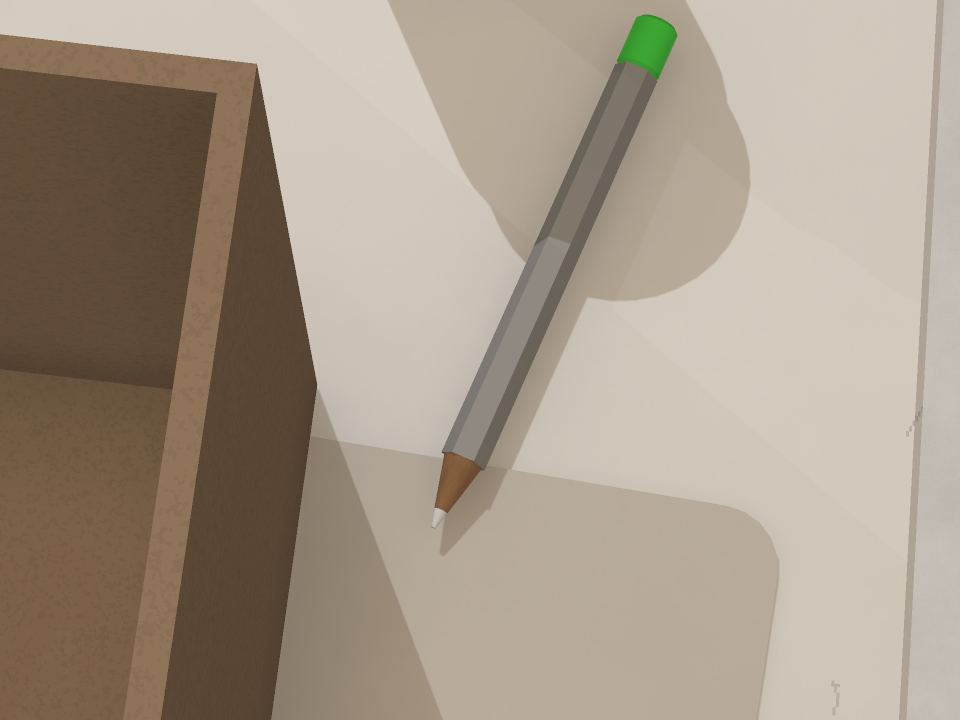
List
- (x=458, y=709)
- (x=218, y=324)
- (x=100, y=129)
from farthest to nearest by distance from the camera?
(x=458, y=709), (x=100, y=129), (x=218, y=324)

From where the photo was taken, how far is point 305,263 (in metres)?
0.76

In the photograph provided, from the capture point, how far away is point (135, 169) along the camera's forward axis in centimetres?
58.7

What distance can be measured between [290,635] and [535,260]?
0.344 feet

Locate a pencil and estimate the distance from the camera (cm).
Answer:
(553, 259), 75.1 cm

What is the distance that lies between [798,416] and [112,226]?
0.20 metres

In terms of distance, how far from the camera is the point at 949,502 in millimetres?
1614

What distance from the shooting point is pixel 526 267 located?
2.476 ft

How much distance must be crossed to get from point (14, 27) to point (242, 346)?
0.23 meters

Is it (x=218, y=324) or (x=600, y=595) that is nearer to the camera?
(x=218, y=324)

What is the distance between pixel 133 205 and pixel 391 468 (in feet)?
0.51

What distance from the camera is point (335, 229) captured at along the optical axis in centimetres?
76.5

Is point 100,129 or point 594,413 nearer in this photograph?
point 100,129

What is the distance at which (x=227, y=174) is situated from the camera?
1.760 feet

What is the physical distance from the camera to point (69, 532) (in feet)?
2.43

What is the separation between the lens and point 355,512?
746 mm

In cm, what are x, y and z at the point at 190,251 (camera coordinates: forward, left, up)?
(63.6, 5.8, 2.2)

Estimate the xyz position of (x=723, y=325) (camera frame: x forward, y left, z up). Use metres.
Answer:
(0.759, -0.058, 0.008)
